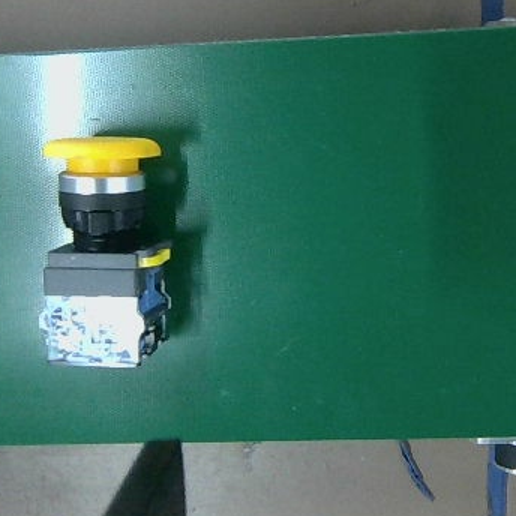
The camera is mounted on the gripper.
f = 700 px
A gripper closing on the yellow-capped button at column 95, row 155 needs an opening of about 0.014 m.
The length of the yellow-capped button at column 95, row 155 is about 0.038 m.
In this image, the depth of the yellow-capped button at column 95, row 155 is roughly 0.244 m.
